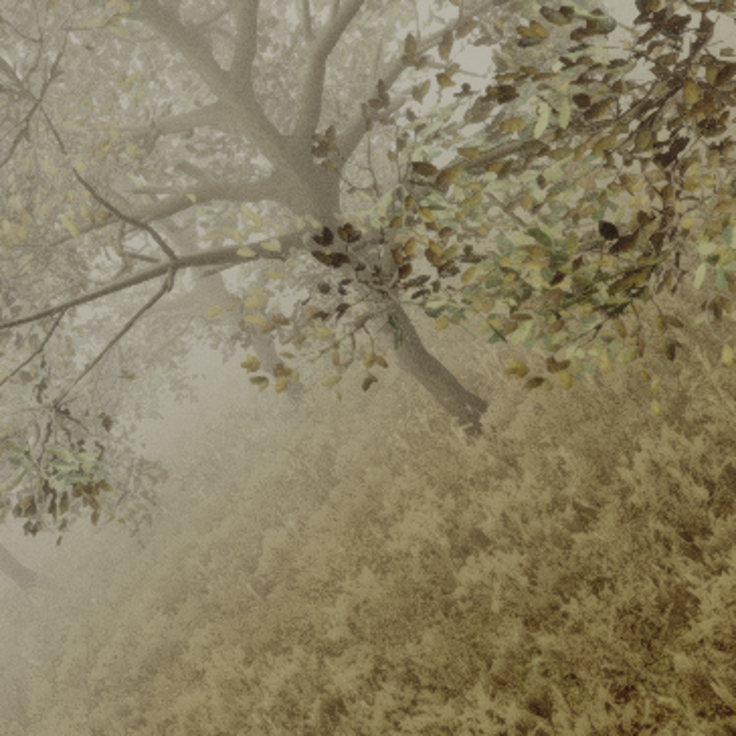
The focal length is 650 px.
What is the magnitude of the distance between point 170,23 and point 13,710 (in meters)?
10.5

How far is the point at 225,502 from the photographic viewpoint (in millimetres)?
11940

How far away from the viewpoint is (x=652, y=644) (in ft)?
12.9

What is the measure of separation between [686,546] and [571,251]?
2.13m

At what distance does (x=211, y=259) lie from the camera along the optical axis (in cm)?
571

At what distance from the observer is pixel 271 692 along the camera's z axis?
6246 mm

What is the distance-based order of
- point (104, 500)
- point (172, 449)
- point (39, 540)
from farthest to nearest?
1. point (39, 540)
2. point (172, 449)
3. point (104, 500)

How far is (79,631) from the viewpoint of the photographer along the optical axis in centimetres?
1105

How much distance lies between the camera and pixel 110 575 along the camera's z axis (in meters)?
12.4

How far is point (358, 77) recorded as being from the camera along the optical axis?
845 cm

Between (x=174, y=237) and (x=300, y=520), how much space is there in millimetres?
5812

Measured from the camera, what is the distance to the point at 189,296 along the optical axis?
494 inches

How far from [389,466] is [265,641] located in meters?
2.21

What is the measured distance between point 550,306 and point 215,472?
35.0 ft

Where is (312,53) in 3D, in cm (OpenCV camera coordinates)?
(-50, -287, 565)

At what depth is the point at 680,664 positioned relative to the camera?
3.60 m

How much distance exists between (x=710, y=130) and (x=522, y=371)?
148cm

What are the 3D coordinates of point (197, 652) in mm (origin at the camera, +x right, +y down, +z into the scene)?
(-1859, 3063, 7460)

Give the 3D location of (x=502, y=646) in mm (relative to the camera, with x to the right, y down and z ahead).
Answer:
(943, 1910, 4696)

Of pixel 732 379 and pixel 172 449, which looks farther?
pixel 172 449

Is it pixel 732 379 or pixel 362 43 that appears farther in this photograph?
pixel 362 43

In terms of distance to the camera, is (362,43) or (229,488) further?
(229,488)

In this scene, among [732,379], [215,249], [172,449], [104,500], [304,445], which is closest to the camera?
[732,379]
